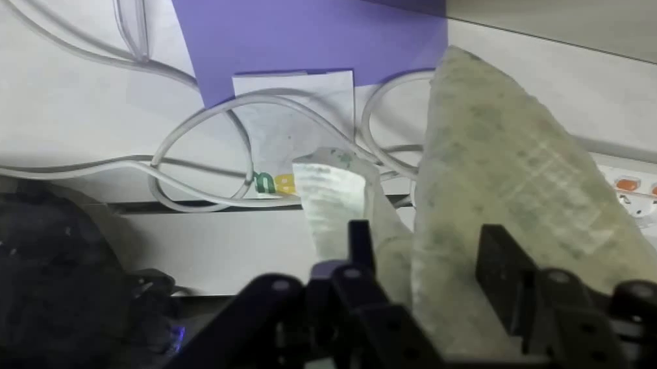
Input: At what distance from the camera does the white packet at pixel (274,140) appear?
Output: roughly 53.7 centimetres
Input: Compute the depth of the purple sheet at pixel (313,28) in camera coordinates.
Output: roughly 47.3 centimetres
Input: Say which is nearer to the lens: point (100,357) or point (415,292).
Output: point (415,292)
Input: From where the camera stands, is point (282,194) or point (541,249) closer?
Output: point (541,249)
